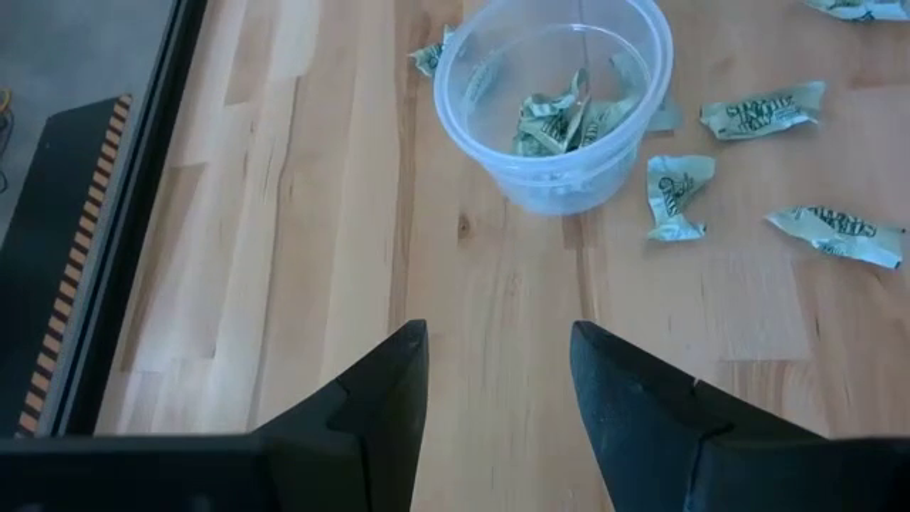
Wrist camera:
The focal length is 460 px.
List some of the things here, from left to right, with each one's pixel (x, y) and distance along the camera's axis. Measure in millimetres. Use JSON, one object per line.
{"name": "green wrapped candy", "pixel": [427, 59], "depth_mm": 326}
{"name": "green wrapped candy", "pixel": [482, 77], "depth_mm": 246}
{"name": "clear plastic container", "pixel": [511, 50], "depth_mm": 247}
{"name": "green wrapped candy", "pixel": [525, 144], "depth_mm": 270}
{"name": "green wrapped candy", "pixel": [536, 105], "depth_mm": 258}
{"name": "green wrapped candy", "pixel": [556, 132], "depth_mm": 253}
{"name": "green wrapped candy", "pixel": [600, 118], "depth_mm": 233}
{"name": "green wrapped candy", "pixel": [667, 117], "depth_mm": 269}
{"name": "green wrapped candy", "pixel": [673, 182], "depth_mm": 251}
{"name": "green wrapped candy", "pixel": [758, 115], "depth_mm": 247}
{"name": "green wrapped candy", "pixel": [831, 232], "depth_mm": 216}

